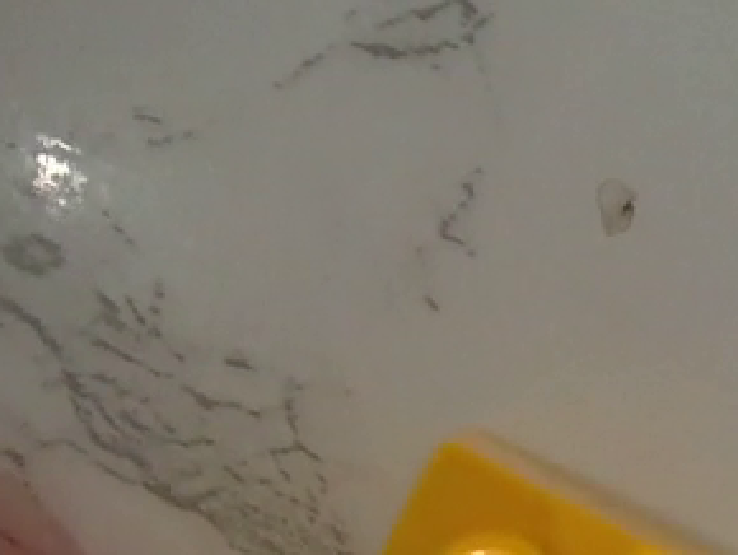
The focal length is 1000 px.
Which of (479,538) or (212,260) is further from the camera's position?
(212,260)

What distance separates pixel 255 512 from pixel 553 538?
37 millimetres

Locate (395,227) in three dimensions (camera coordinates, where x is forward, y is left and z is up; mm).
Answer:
(99, -3, 5)

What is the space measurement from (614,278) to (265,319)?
0.112 ft

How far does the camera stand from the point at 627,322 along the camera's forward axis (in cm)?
9.5

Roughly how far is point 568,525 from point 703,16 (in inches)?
2.16

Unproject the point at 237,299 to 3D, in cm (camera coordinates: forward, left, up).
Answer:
(10.0, 1.2, -0.2)

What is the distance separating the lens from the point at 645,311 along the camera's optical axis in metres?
0.10

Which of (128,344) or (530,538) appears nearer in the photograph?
(530,538)

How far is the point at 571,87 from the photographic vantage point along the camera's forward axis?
98 mm

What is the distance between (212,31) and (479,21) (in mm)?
27

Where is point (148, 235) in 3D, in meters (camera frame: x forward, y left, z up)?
(0.102, 0.021, 0.004)

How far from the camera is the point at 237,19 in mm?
103

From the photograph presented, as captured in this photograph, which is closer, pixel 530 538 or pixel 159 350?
pixel 530 538

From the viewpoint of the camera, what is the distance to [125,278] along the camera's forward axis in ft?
0.34

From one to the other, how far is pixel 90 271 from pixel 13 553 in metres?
0.03

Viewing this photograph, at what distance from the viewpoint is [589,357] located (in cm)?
9.5

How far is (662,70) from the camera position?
0.317 ft

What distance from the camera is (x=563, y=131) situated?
98 mm

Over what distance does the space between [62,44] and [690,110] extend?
6.3 centimetres

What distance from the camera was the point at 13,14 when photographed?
0.11 meters
